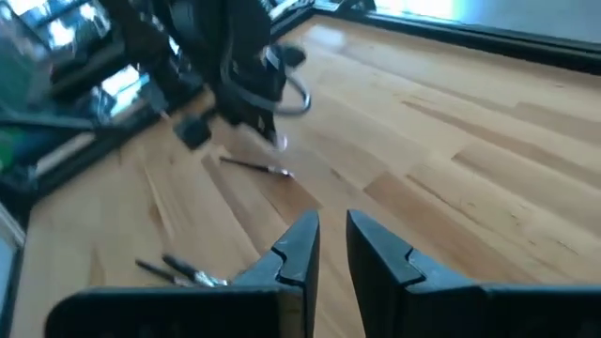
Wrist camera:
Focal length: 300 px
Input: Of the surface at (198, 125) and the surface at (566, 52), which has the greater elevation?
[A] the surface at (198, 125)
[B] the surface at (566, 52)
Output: A
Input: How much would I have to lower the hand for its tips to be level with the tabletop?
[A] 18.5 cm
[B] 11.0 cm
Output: A
